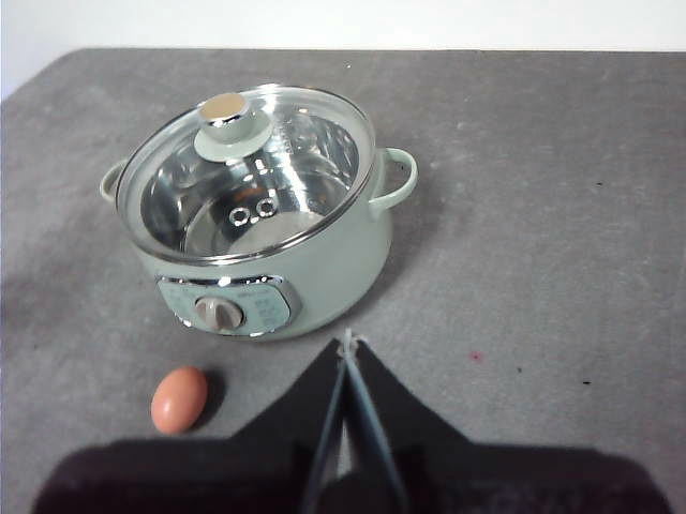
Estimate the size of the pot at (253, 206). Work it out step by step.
Real size: about 21.7 cm
Edge pixels: (153, 278), (375, 146)
Size in pixels = sqrt((375 - 153)^2 + (278 - 146)^2) = 258 px
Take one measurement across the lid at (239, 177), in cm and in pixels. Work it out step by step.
Real size: about 23.3 cm
Edge pixels: (131, 231), (364, 115)
Size in pixels = sqrt((364 - 131)^2 + (231 - 115)^2) = 260 px
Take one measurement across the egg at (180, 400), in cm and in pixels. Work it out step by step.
Real size: about 4.1 cm
Edge pixels: (157, 389), (200, 411)
Size in pixels = sqrt((200 - 157)^2 + (411 - 389)^2) = 48 px
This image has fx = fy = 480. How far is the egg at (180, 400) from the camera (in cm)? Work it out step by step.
Depth = focal length * real size / size in pixels = 480 * 4.1 / 48 = 41.0 cm
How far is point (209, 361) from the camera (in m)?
0.47
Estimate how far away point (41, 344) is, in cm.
51.1
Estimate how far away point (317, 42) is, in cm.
82.5
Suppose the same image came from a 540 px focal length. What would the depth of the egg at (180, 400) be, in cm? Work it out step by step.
Depth = focal length * real size / size in pixels = 540 * 4.1 / 48 = 46.1 cm
